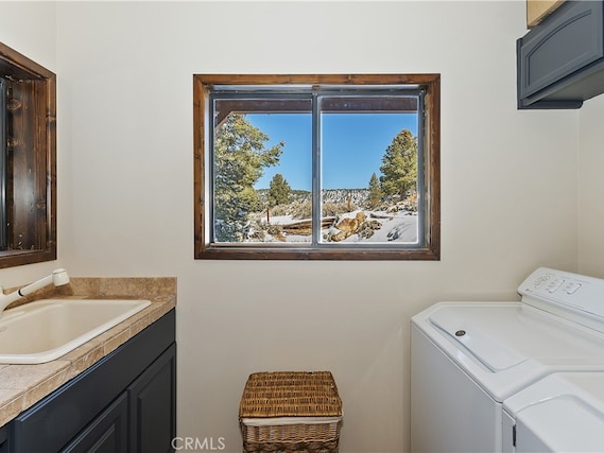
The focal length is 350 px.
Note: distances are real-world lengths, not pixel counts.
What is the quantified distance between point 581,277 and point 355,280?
3.30 ft

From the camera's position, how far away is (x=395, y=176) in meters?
2.05

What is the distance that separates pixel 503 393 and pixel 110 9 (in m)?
2.48

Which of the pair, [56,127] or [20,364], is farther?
[56,127]

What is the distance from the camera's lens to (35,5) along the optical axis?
1.74m

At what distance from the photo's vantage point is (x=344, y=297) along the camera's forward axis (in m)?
1.90

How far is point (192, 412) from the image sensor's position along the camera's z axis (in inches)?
75.5

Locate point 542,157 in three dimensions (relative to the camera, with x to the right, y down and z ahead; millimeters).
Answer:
(1306, -374, 1884)

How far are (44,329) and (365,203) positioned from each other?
176 cm

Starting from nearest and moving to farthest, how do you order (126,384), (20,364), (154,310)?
(20,364) → (126,384) → (154,310)

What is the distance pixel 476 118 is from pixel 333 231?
0.99 meters

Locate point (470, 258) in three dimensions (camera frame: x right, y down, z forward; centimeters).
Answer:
(92, 17, 190)

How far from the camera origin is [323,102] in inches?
79.9

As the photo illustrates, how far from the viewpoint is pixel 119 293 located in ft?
6.26

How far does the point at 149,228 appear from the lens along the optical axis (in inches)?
74.9

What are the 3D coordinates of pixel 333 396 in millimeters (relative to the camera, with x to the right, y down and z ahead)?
(151, 806, 1650)

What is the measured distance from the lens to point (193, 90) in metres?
1.88

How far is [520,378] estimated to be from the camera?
3.38ft

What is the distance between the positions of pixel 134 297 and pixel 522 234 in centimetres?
214

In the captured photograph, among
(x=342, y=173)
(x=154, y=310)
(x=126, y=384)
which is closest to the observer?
(x=126, y=384)

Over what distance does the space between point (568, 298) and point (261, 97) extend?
1825 mm

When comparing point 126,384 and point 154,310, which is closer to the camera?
point 126,384

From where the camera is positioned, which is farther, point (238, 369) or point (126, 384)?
point (238, 369)
